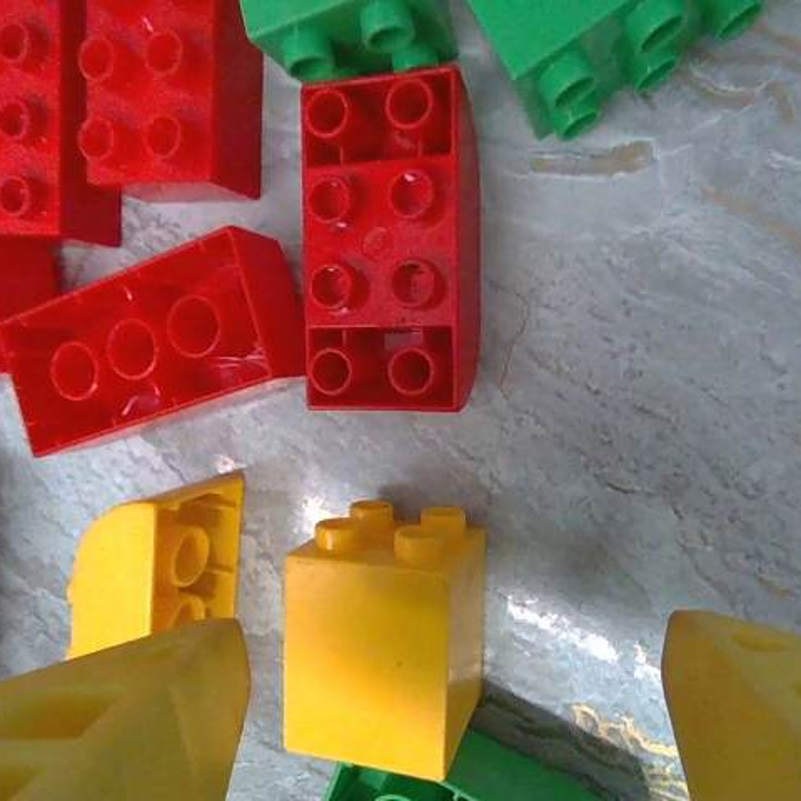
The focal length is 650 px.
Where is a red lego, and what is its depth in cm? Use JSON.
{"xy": [389, 142], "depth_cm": 12.5}
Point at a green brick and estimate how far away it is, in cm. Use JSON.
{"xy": [322, 40], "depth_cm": 11.6}
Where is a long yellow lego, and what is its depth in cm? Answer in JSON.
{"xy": [156, 563], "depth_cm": 12.9}
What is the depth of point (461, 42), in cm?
13.6
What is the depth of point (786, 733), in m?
0.062
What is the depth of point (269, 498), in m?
0.155
